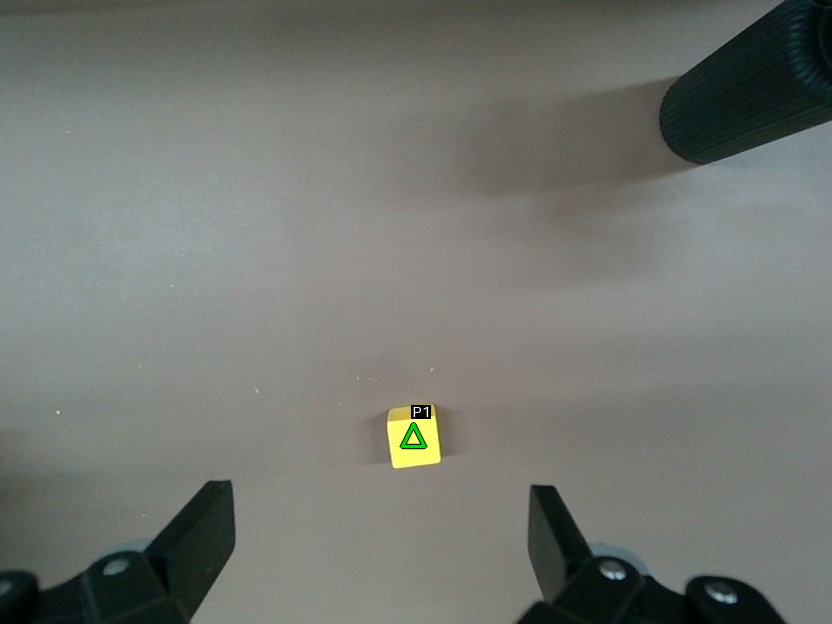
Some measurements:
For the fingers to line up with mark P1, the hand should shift 0.3 inches right.
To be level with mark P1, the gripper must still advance 12.9 inches.
